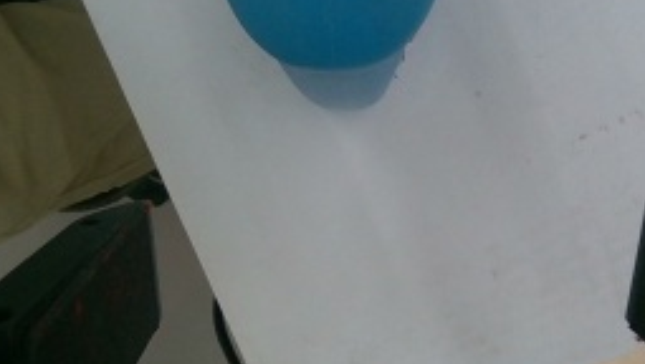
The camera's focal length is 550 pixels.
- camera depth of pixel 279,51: 12.2cm
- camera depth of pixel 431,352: 28.9cm
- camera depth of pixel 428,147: 27.9cm
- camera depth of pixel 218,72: 28.2cm
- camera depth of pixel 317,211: 28.6cm
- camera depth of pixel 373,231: 28.5cm
